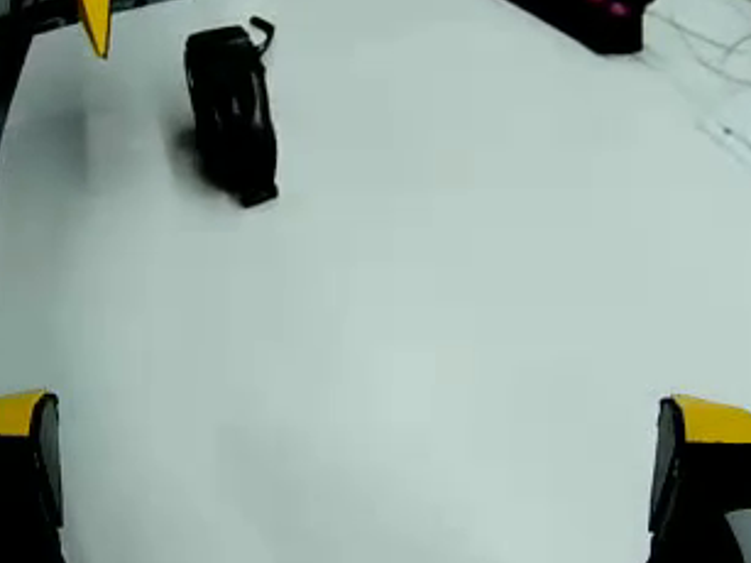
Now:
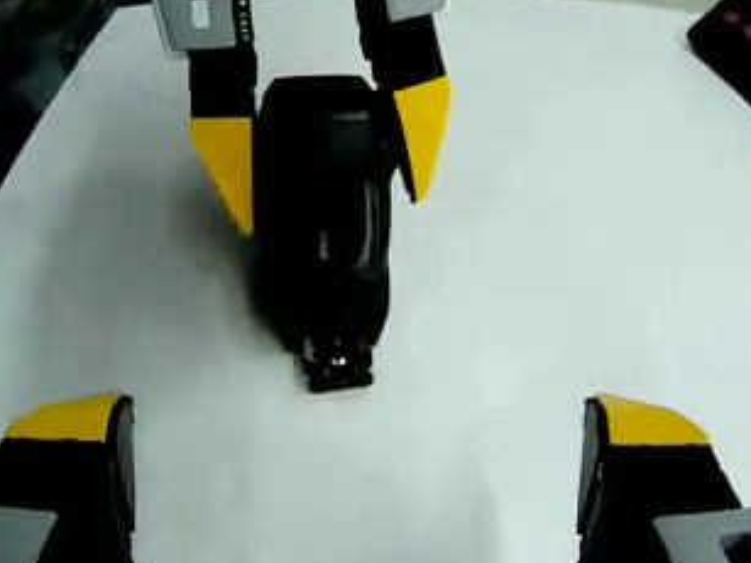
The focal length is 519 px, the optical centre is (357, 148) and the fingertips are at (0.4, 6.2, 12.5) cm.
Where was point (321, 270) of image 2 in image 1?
[237, 126]
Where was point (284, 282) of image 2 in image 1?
[223, 144]
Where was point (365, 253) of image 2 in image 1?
[257, 112]
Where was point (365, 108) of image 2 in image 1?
[244, 36]
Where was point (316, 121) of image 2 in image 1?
[218, 47]
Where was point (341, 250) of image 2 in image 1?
[245, 108]
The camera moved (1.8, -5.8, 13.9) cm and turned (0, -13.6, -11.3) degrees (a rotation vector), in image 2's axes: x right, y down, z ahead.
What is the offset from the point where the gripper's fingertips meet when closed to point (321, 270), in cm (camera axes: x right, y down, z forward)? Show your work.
In image 1: (237, 126)
Lens distortion: small
Without the rotation = (237, 126) rotated by (0, 13.6, 11.3) degrees = (368, 116)
Disparity in y = 116 - 270 = -154 px
Pixels from centre = 116 - 148 = -32 px
Depth = (focal length * move down - pixels from centre * move ahead) / disparity = (519 * (-5.8) - (-32) * 13.9) / (-154) = (-3010.2 - (-444.8)) / (-154) = -2565.4 / (-154) = 16.7 cm
Right of the camera = (x - centre x) * depth / focal length = (321 - 357) * 16.7 / 519 = -1.2 cm
Down from the camera = (y - centre y) * depth / focal length = (270 - 148) * 16.7 / 519 = 3.9 cm
Offset = (right, down, depth) - fingertips = (-1.2, 3.9, 16.7) - (0.4, 6.2, 12.5) = (-1.6, -2.3, 4.2) cm
Would closing now pinch that exact spot? no
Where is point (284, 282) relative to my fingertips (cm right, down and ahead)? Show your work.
In image 1: (223, 144)
Lens distortion: small
Without the rotation = (223, 144) rotated by (0, 13.6, 11.3) degrees = (352, 131)
Disparity in y = 131 - 282 = -151 px
Pixels from centre = 131 - 148 = -17 px
Depth = (focal length * move down - pixels from centre * move ahead) / disparity = (519 * (-5.8) - (-17) * 13.9) / (-151) = (-3010.2 - (-236.3)) / (-151) = -2773.9 / (-151) = 18.4 cm
Right of the camera ~ -2.6 cm
Down from the camera ~ 4.9 cm
Offset = (right, down, depth) - fingertips = (-2.6, 4.9, 18.4) - (0.4, 6.2, 12.5) = (-3.0, -1.3, 5.9) cm
Would closing now pinch that exact spot? no
